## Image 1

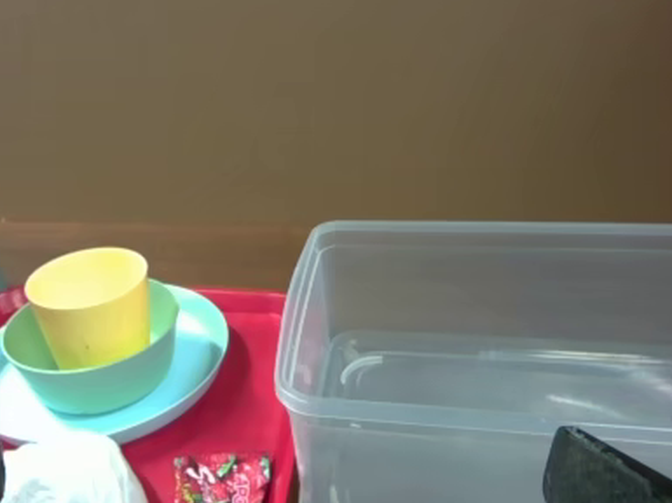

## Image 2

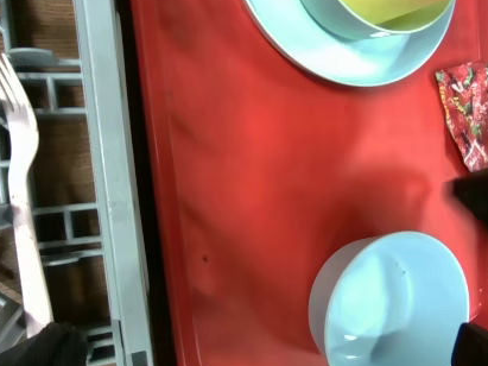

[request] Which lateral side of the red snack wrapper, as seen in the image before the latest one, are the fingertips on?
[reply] right
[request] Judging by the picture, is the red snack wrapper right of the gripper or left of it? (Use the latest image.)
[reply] right
